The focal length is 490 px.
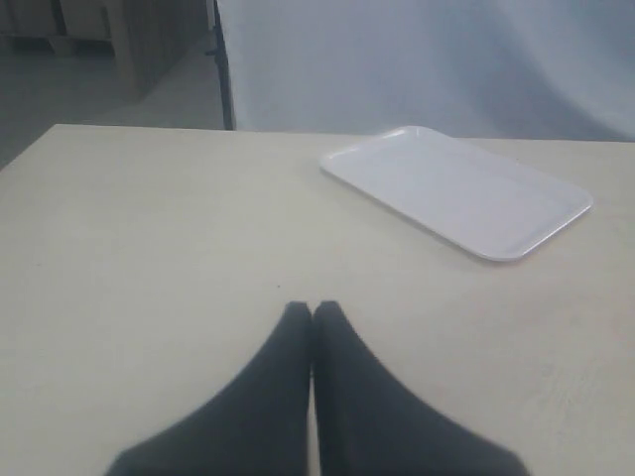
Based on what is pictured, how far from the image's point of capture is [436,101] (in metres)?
0.913

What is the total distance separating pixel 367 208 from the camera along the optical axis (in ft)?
1.675

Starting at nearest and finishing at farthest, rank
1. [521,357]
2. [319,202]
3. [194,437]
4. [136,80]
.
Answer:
[194,437] → [521,357] → [319,202] → [136,80]

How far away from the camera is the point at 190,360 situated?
342mm

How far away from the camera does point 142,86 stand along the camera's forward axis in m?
2.508

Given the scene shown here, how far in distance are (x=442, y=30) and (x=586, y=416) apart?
2.282 ft

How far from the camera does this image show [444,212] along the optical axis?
50.1cm

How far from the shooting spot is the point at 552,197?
52.8 cm

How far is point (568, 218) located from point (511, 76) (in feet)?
1.548

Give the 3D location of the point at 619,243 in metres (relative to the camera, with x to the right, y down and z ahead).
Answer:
(0.287, 0.026, 0.465)

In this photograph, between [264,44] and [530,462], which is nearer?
[530,462]

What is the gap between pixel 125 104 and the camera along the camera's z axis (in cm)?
237.5

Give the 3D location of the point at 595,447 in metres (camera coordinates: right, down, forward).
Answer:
(0.166, 0.138, 0.292)

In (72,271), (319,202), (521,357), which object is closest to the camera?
(521,357)

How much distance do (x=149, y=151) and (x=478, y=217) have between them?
0.406 metres

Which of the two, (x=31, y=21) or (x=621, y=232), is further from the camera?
(x=31, y=21)

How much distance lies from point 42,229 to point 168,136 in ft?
0.759

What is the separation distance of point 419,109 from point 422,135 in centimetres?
28.3

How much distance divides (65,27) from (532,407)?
10.578ft

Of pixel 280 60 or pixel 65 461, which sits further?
pixel 280 60

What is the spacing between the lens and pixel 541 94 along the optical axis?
88.8 cm

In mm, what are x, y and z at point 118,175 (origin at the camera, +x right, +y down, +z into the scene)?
(-228, -47, 569)

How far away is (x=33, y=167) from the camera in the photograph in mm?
580
